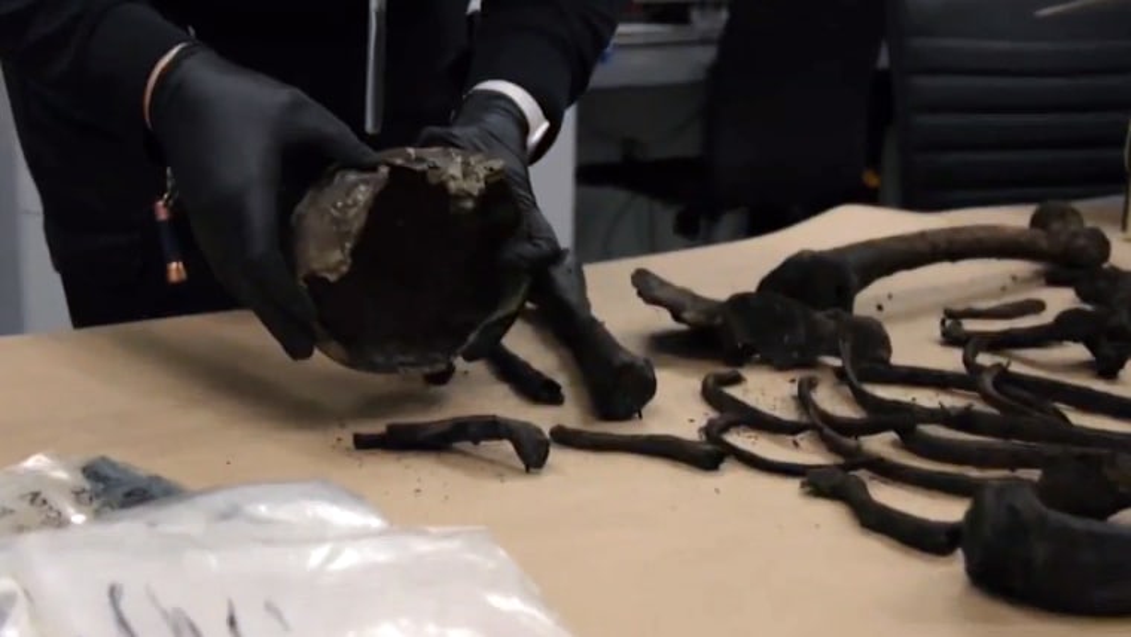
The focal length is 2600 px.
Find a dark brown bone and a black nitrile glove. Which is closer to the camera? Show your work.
Dark brown bone: pixel (927, 250), depth ≈ 235.0 cm
Black nitrile glove: pixel (247, 177), depth ≈ 197.3 cm
Compare the depths: 197.3 < 235.0
Answer: black nitrile glove
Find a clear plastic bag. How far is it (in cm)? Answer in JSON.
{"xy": [258, 511], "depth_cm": 163.7}
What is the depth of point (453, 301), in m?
2.043
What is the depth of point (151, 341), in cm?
218.0
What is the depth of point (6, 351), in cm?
212.7
